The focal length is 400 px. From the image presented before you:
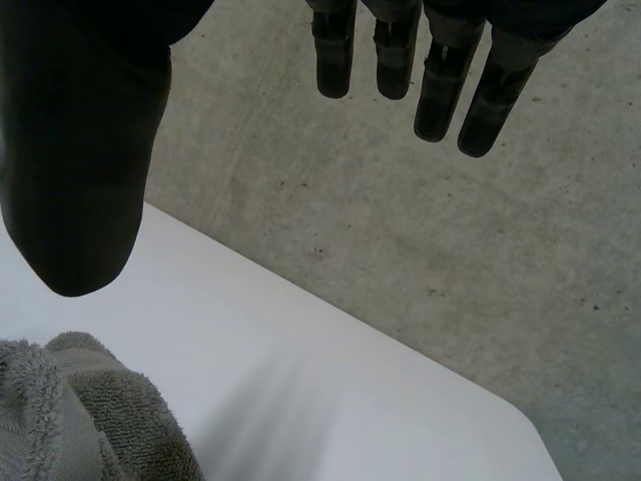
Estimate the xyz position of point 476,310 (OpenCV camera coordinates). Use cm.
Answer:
(26.6, 12.2, 65.7)

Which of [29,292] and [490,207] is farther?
[490,207]

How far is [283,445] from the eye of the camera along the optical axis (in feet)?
1.188

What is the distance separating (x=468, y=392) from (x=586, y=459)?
0.825ft

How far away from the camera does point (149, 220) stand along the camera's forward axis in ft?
2.212

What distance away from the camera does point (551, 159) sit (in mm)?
595

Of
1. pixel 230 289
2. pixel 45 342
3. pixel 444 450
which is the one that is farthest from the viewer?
pixel 230 289

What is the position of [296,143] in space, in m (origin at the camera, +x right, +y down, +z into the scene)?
(-0.034, -0.159, 0.671)

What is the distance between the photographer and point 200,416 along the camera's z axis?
1.155 feet

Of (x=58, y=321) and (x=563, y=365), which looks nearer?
(x=58, y=321)

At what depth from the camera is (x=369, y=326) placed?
691mm

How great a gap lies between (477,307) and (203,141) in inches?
21.75

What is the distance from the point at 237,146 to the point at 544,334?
0.604 m

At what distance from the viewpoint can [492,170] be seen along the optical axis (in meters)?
0.614

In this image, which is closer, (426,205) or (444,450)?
(444,450)

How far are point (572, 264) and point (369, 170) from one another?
0.352 meters

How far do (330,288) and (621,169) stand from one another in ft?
1.587

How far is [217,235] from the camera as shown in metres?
0.729

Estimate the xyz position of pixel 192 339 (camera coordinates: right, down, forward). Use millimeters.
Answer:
(-139, 115, 442)

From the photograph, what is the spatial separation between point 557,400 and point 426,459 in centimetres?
36.7

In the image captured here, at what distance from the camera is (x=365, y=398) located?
485 mm

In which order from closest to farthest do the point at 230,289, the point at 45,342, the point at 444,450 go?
the point at 45,342, the point at 444,450, the point at 230,289

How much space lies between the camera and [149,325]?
16.90 inches
